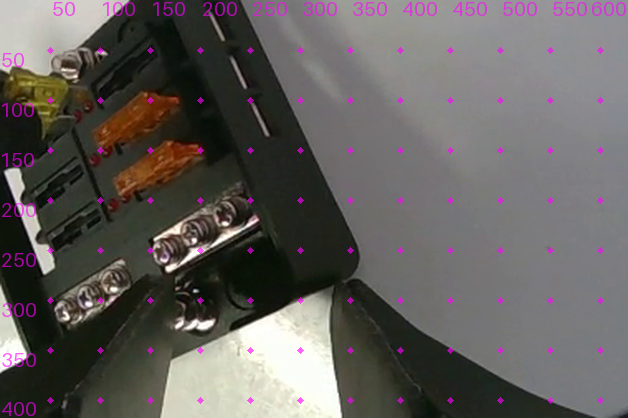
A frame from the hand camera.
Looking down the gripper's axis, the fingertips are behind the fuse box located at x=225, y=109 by 23mm.
